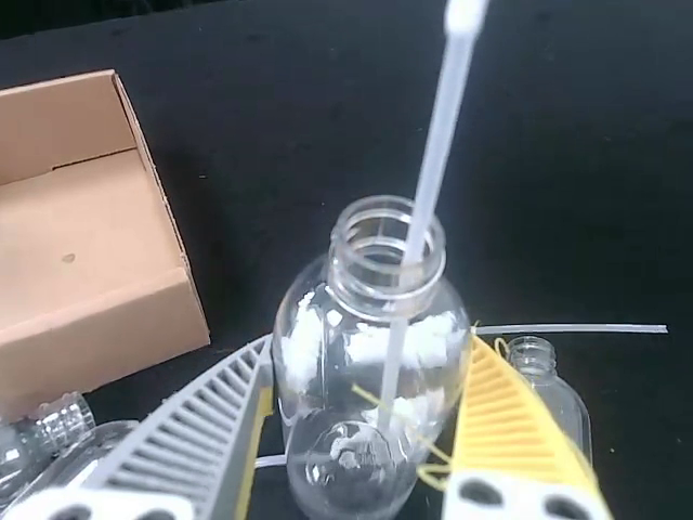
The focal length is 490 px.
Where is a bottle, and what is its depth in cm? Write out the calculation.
Pixel: (352, 470)
Edges: (273, 358), (467, 358)
Apparent size = 467 - 273 = 194 px
True size ~ 4.1 cm
Distance = focal length * true size / apparent size = 490 * 4.1 / 194 = 10.4 cm
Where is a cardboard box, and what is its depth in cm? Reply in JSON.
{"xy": [90, 163], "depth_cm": 30.5}
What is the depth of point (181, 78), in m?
0.374
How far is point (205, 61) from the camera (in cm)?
38.8
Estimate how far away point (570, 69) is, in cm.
38.9
